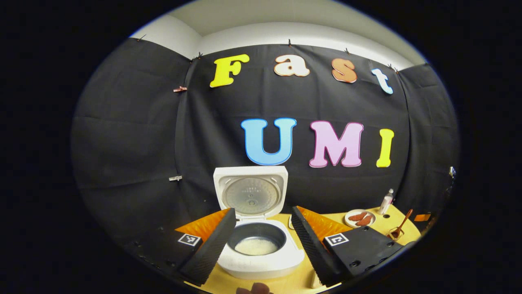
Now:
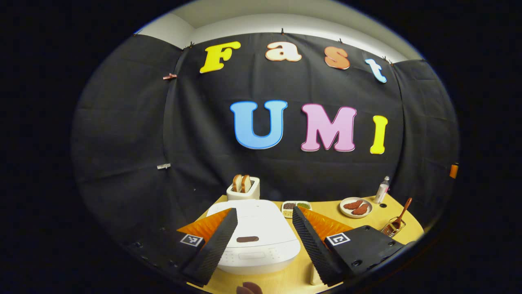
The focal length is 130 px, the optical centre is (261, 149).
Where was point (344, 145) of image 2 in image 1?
[351, 161]
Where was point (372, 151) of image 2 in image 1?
[378, 164]
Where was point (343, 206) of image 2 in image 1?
[348, 217]
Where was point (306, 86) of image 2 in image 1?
[314, 102]
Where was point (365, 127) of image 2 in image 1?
[372, 142]
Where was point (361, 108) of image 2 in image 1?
[367, 123]
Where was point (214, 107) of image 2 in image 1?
[225, 123]
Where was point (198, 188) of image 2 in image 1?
[208, 200]
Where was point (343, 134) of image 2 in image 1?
[351, 150]
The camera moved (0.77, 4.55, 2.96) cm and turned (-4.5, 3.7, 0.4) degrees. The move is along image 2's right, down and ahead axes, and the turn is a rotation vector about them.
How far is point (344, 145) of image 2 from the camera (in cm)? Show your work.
In image 1: (351, 161)
Lens distortion: too large to triangulate
Depth by eye: about 66.4 cm
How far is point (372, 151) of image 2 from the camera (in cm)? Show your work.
In image 1: (378, 164)
Lens distortion: too large to triangulate
Depth by eye: about 63.8 cm
